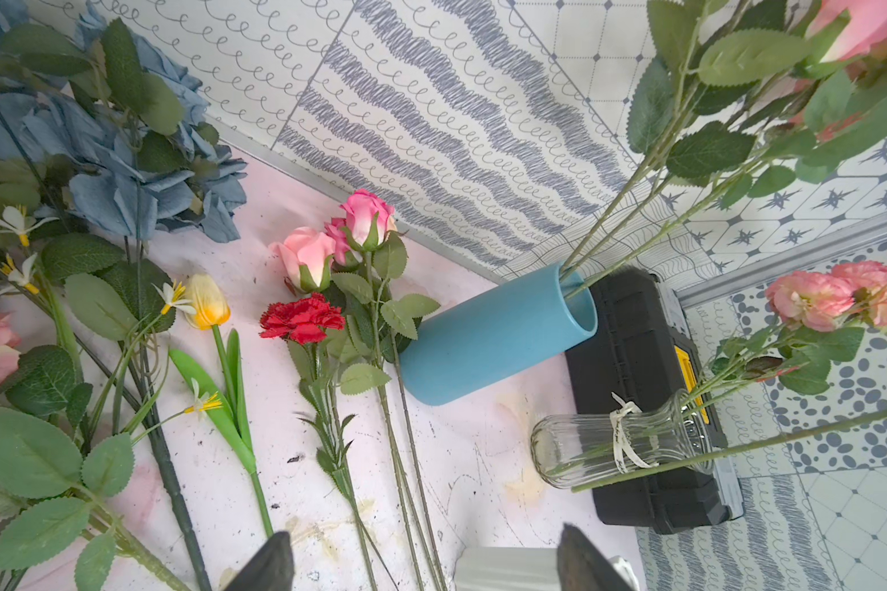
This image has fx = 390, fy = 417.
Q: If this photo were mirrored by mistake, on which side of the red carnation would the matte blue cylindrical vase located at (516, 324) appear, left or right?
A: Left.
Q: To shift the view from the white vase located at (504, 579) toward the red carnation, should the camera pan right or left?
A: Left.
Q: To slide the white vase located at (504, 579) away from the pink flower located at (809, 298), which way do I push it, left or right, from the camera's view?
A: Left.
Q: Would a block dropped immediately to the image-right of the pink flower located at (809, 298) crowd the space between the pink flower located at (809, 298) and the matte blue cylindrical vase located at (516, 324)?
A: No.
